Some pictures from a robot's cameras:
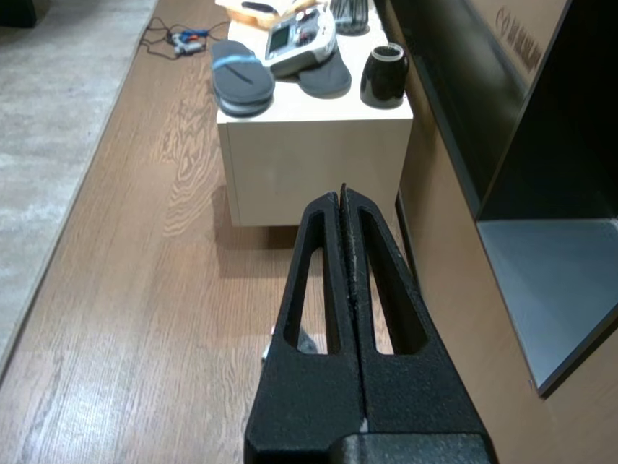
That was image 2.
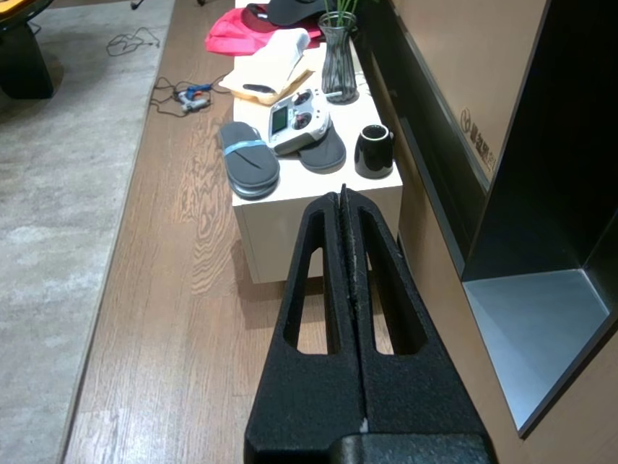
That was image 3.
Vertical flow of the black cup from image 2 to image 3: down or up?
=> down
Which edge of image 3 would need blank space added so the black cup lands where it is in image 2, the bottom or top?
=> bottom
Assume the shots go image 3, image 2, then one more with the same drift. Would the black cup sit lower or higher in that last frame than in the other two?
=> higher
